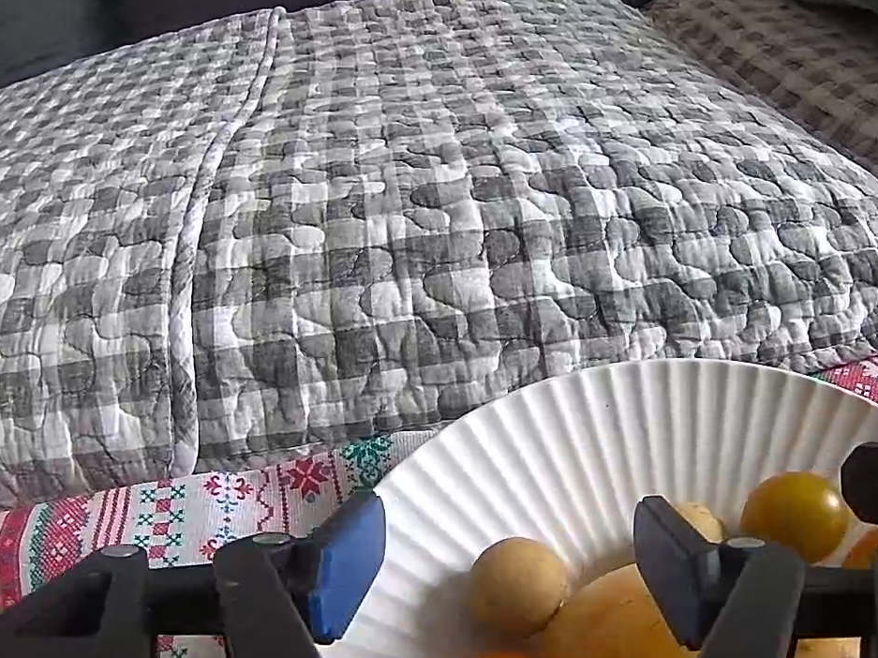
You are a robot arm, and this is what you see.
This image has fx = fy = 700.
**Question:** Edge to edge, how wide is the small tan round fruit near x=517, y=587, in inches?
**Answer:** Probably around 1.0 in.

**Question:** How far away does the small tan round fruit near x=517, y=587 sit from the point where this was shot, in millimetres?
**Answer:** I'd say 174 mm.

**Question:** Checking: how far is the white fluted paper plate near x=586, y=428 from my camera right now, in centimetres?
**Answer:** The white fluted paper plate near x=586, y=428 sits about 22.3 cm away.

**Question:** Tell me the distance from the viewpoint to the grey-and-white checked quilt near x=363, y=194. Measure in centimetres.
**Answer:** 29.2 cm or so.

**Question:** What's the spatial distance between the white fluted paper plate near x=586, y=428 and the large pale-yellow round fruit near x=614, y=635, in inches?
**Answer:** About 3.1 in, straight-line.

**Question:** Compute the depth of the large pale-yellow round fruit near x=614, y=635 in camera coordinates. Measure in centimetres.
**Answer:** Estimated at 15.7 cm.

